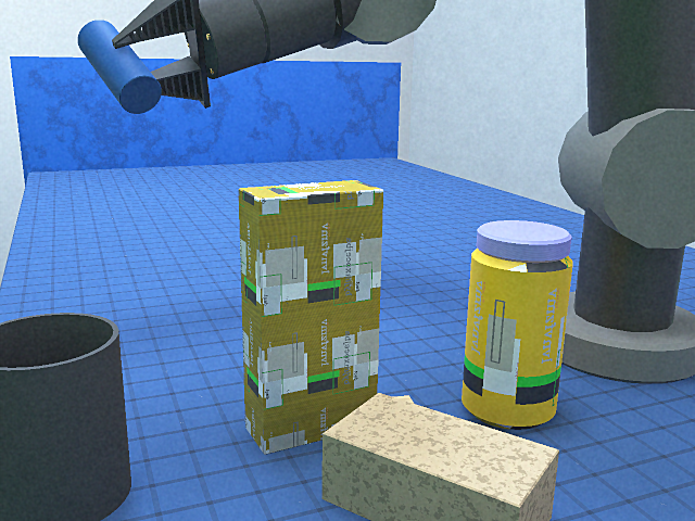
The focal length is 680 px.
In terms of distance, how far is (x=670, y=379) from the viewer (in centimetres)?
55.5

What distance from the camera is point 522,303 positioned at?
1.485 ft

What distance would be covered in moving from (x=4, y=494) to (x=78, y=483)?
0.122ft

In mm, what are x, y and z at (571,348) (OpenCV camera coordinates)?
(190, 75, 577)

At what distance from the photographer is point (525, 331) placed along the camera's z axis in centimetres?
45.8

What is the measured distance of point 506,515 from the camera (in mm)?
334

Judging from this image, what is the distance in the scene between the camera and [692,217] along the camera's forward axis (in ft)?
1.732

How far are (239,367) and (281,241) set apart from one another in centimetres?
19.8

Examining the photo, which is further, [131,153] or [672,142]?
[131,153]

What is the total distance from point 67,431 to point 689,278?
0.746 m

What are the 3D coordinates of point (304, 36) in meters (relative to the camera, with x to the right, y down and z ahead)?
(-0.038, -0.199, 0.605)

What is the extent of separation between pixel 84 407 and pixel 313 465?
0.495 feet

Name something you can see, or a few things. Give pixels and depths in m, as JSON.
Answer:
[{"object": "cylinder", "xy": [119, 67], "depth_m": 0.530}, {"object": "box", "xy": [433, 467], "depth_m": 0.359}, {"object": "jar", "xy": [516, 322], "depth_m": 0.457}]

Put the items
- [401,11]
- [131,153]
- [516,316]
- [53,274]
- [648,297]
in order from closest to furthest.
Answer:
1. [516,316]
2. [648,297]
3. [401,11]
4. [53,274]
5. [131,153]

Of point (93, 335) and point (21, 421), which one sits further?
point (93, 335)

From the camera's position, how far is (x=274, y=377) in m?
0.437

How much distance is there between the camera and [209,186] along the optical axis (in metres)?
1.394

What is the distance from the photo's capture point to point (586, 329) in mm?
578
